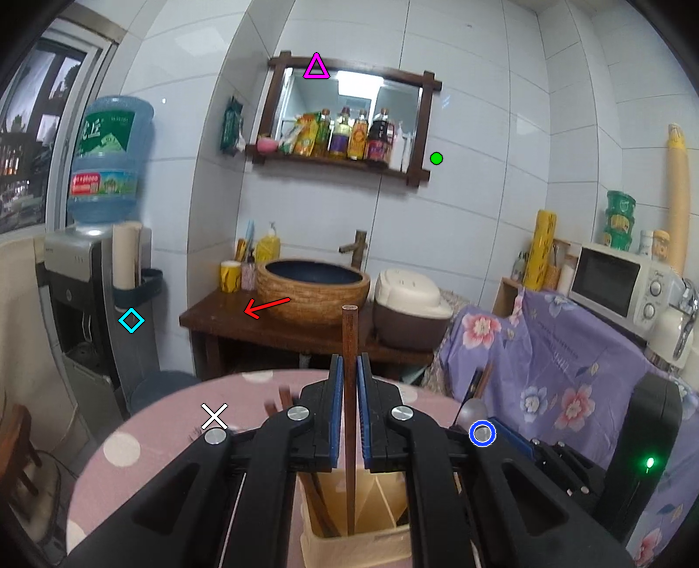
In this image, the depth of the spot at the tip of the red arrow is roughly 849 millimetres.
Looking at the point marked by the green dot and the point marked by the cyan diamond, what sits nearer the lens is the point marked by the cyan diamond.
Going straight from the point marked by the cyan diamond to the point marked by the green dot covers 1307 millimetres.
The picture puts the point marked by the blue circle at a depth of 63 millimetres.
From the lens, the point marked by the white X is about 391 millimetres away.
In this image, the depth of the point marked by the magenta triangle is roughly 852 millimetres.
